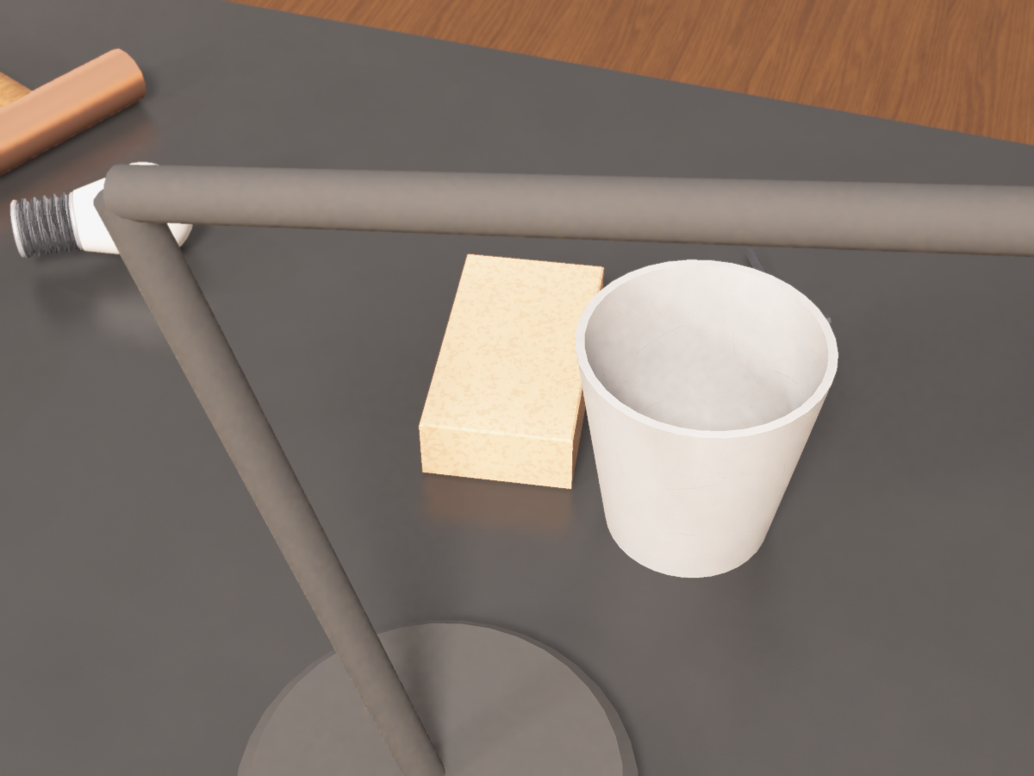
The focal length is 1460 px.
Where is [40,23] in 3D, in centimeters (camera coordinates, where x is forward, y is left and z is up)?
(78.2, 25.5, 19.5)

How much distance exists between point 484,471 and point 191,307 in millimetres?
235

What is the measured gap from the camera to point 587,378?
1.523 feet

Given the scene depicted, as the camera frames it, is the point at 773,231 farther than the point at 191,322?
No

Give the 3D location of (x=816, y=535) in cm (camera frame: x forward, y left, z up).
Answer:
(52.7, -10.8, -5.3)

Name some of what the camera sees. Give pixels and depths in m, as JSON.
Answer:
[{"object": "cup", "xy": [703, 379], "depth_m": 0.531}]

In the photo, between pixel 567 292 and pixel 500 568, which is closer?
pixel 500 568

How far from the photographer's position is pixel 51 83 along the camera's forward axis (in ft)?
2.275

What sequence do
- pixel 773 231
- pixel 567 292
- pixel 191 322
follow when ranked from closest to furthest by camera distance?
pixel 773 231 < pixel 191 322 < pixel 567 292

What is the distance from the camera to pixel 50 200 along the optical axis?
2.043 feet

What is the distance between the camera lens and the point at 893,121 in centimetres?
71.2

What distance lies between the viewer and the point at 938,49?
2.127 metres

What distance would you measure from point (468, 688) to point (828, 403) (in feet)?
0.655

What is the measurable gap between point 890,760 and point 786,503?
0.109 metres

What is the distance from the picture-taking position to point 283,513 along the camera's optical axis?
1.180 feet

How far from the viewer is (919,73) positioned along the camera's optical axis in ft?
6.831

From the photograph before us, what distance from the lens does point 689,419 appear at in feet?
1.777

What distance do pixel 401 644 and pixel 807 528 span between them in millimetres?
157
